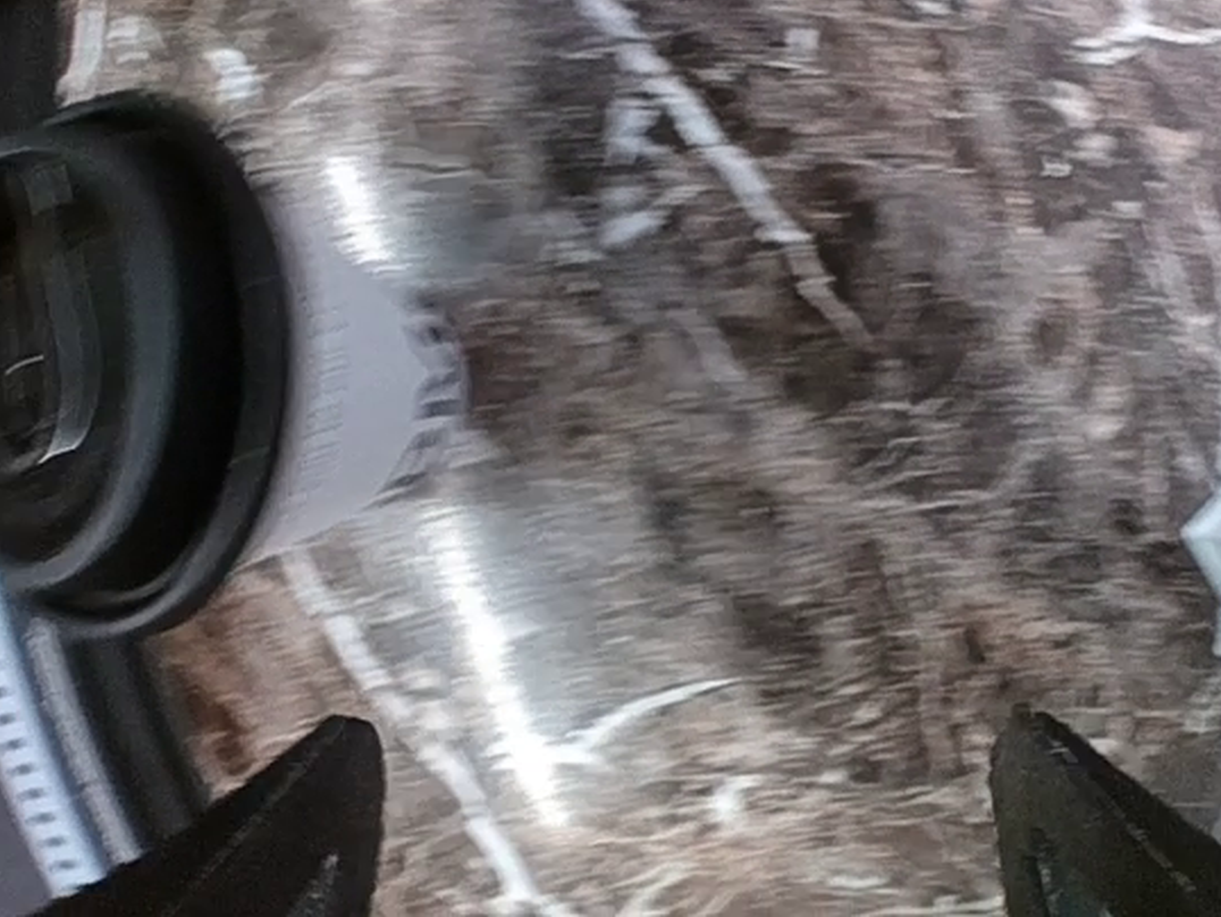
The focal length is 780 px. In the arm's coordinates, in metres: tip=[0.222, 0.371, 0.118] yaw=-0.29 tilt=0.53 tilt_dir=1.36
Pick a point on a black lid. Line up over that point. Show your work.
Black lid: at (132, 298)
Spot straight below the gripper: (707, 603)
Offset right in the image ≈ -0.072 m
Offset up in the image ≈ 0.061 m
Image right, in the arm's axes = (cos(yaw), sin(yaw)) = (cos(-0.29), sin(-0.29)) = (0.958, -0.286)
Image up, in the arm's axes = (-sin(yaw), cos(yaw)) = (0.286, 0.958)
Move = offset right × image right + offset up × image up = -0.072 × (0.958, -0.286) + 0.061 × (0.286, 0.958) = (-0.052, 0.079) m
Target = tip + move = (0.222, 0.371) + (-0.052, 0.079) = (0.170, 0.450) m
Length of the move = √((-0.052)² + 0.079²) = 0.095 m
Lined up to begin with (within 0.02 m)? 0.095 ≥ 0.02, so no
